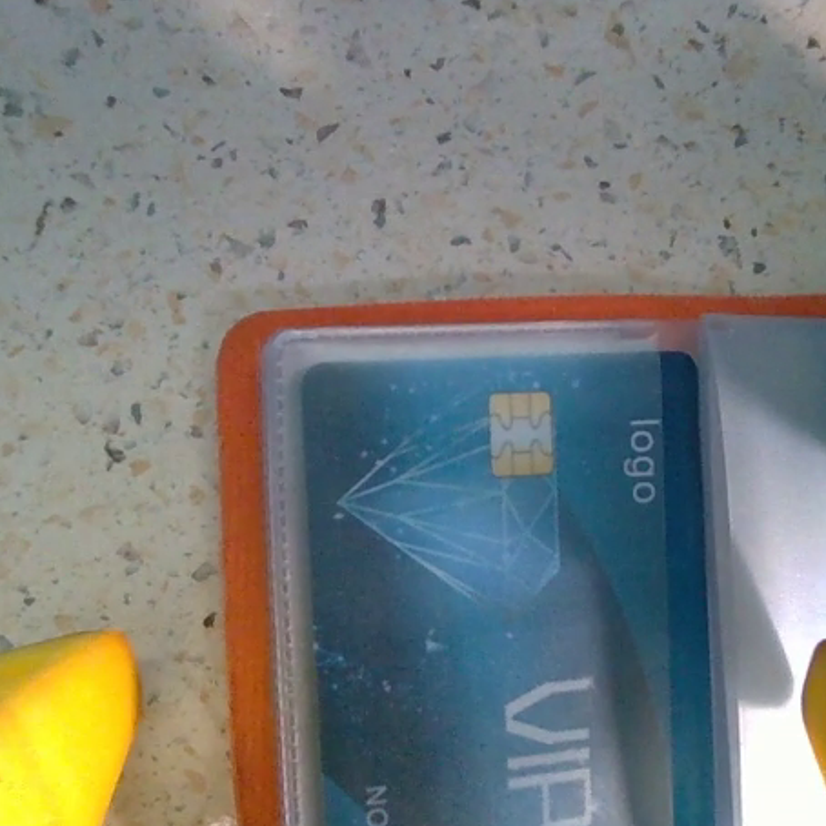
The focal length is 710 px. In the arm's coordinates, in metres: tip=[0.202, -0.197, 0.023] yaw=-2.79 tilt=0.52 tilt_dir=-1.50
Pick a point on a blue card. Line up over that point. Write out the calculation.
Blue card: pixel (508, 521)
Going straight down, the gripper lands at: (456, 649)
Gap right in the picture ≈ 0.008 m
Gap up in the picture ≈ 0.019 m
Picture right, in the arm's axes = (cos(yaw), sin(yaw)) = (cos(-2.79), sin(-2.79)) = (-0.939, -0.344)
Picture up, in the arm's axes = (-sin(yaw), cos(yaw)) = (0.344, -0.939)
Move = gap right × picture right + gap up × picture up = 0.008 × (-0.939, -0.344) + 0.019 × (0.344, -0.939) = (-0.001, -0.021) m
New position = tip + move = (0.202, -0.197) + (-0.001, -0.021) = (0.201, -0.218) m
Length of the move = √((-0.001)² + (-0.021)²) = 0.021 m
Lined up to begin with (within 0.02 m)? 0.021 ≥ 0.02, so no
